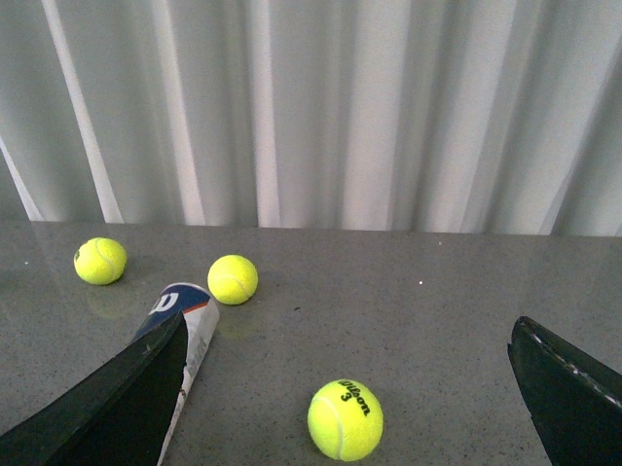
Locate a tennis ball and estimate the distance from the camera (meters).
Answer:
(345, 419), 0.316 meters

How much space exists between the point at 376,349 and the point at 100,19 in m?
0.606

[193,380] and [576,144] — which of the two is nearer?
[193,380]

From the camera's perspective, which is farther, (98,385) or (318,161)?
(318,161)

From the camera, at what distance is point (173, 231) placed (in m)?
0.715

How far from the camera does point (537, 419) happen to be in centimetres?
8.8

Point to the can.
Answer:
(193, 332)

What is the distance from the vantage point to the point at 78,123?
2.037 ft

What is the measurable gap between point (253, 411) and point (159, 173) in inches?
19.65

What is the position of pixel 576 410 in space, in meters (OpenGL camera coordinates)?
(0.054, -0.036, -0.077)

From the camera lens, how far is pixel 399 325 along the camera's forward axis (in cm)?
50.8

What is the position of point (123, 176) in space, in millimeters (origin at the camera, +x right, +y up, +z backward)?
(-335, 101, -690)

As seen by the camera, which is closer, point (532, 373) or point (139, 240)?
point (532, 373)

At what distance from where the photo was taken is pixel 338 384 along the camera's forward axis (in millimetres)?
353

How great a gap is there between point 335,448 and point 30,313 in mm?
448

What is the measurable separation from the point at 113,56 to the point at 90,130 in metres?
0.122

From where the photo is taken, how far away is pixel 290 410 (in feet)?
1.293

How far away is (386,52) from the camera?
580 millimetres

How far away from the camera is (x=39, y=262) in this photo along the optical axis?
0.616 m
